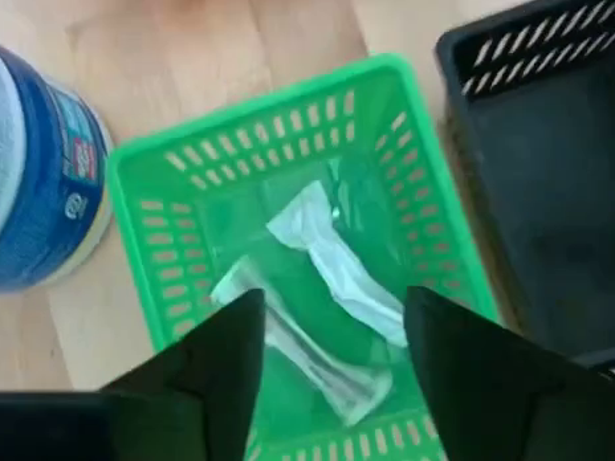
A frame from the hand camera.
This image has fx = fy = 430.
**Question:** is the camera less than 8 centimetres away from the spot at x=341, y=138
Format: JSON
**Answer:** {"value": false}

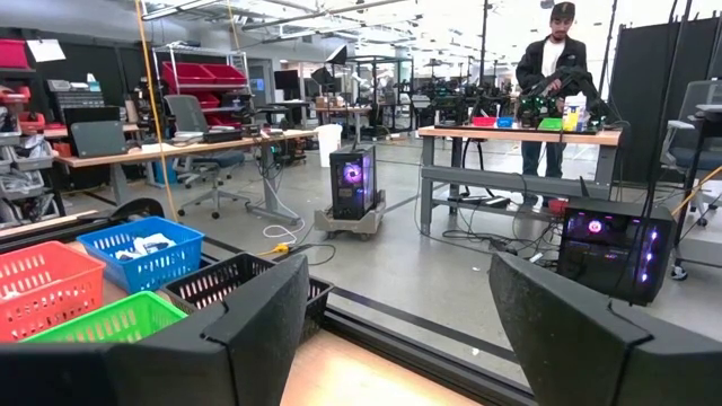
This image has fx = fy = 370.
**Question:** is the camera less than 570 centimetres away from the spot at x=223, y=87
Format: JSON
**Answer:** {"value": true}

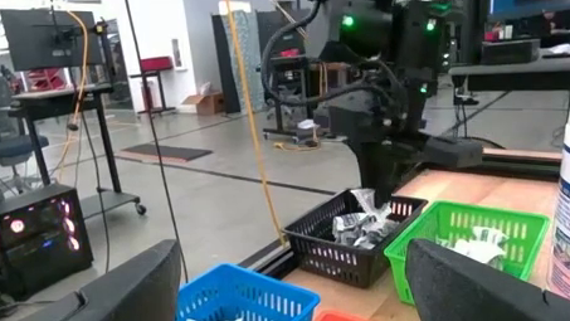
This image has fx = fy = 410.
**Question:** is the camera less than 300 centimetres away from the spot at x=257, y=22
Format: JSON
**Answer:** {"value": false}

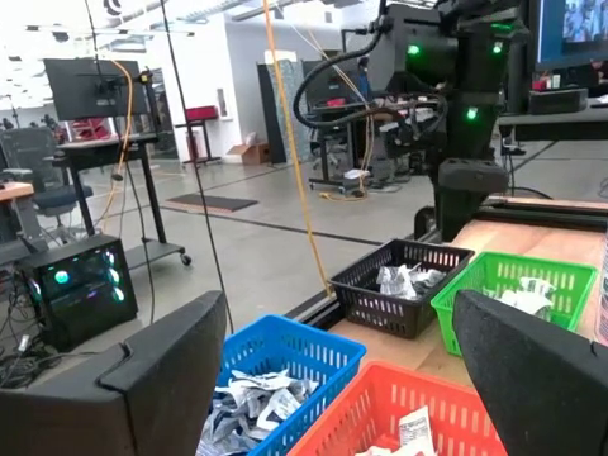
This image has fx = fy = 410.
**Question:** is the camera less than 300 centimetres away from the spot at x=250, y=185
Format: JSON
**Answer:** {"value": false}

